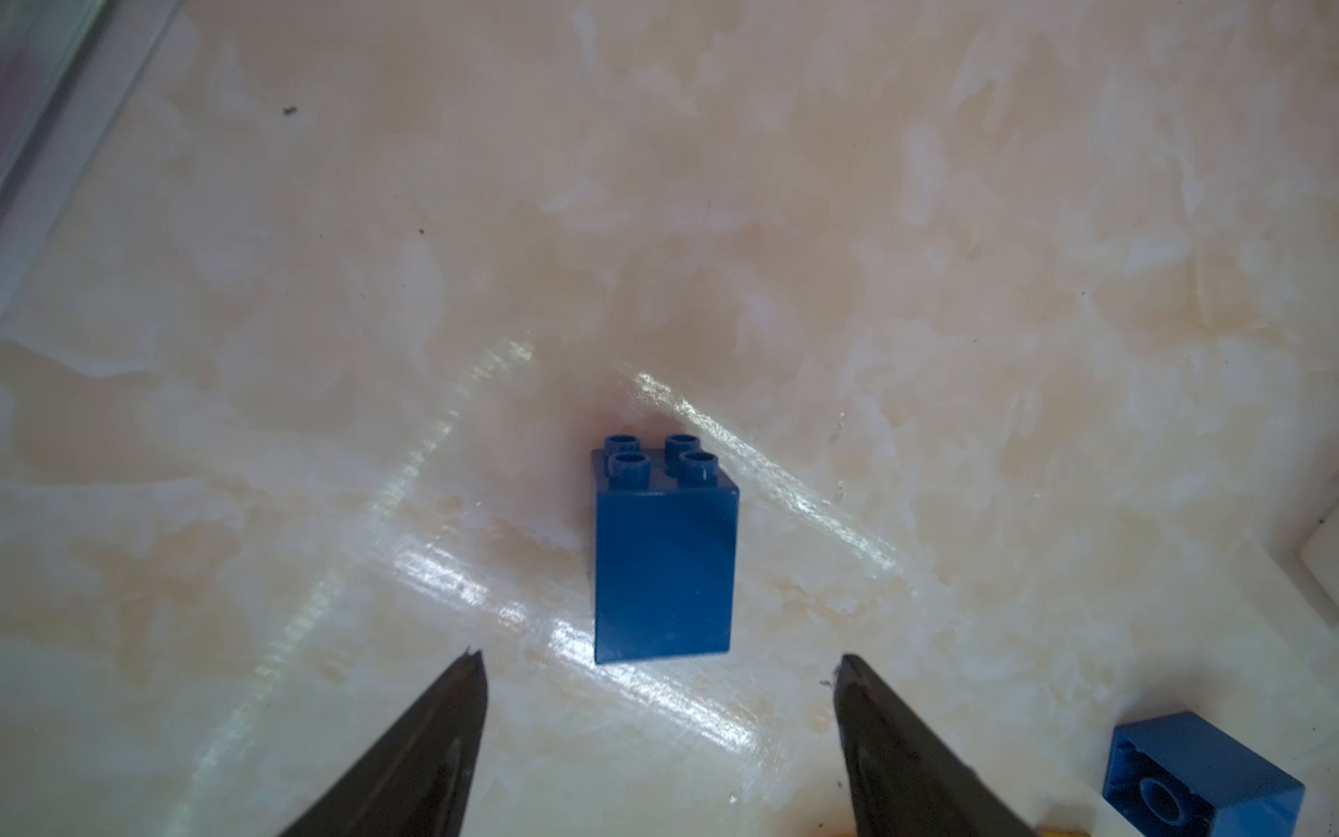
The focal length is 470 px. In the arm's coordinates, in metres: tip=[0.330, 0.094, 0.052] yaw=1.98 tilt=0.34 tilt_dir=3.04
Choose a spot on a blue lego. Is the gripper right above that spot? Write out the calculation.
Blue lego: at (663, 558)
Going straight down, the gripper lands at: (647, 638)
Gap right in the picture ≈ 0.004 m
Gap up in the picture ≈ 0.018 m
Picture right, in the arm's axes = (cos(yaw), sin(yaw)) = (cos(1.98), sin(1.98)) = (-0.398, 0.917)
Picture up, in the arm's axes = (-sin(yaw), cos(yaw)) = (-0.917, -0.398)
Move = gap right × picture right + gap up × picture up = 0.004 × (-0.398, 0.917) + 0.018 × (-0.917, -0.398) = (-0.018, -0.003) m
Target = tip + move = (0.330, 0.094) + (-0.018, -0.003) = (0.312, 0.091) m
Length of the move = √((-0.018)² + (-0.003)²) = 0.018 m
Lined up (within 0.02 m)? 0.018 < 0.02, so yes
